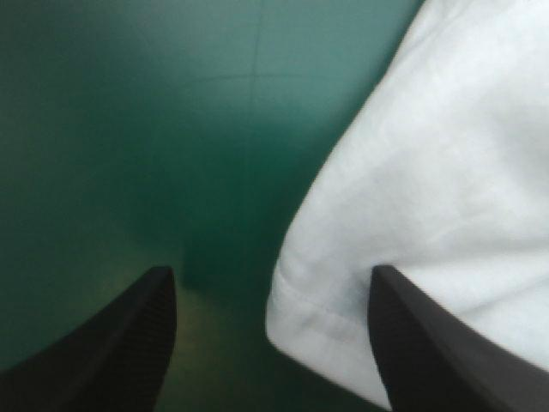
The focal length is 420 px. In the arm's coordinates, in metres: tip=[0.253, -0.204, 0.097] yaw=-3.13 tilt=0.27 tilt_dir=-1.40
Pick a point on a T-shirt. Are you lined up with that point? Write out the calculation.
T-shirt: at (429, 190)
Where the gripper would land: (277, 288)
Error right in the picture ≈ 0.041 m
Error up in the picture ≈ 0.030 m
Picture right, in the arm's axes = (cos(yaw), sin(yaw)) = (cos(-3.13), sin(-3.13)) = (-1.000, -0.012)
Picture up, in the arm's axes = (-sin(yaw), cos(yaw)) = (0.012, -1.000)
Move = error right × picture right + error up × picture up = 0.041 × (-1.000, -0.012) + 0.030 × (0.012, -1.000) = (-0.041, -0.030) m
Goal = tip + move = (0.253, -0.204) + (-0.041, -0.030) = (0.212, -0.234) m
Length of the move = √((-0.041)² + (-0.030)²) = 0.051 m
Lined up (within 0.02 m)? 0.051 ≥ 0.02, so no
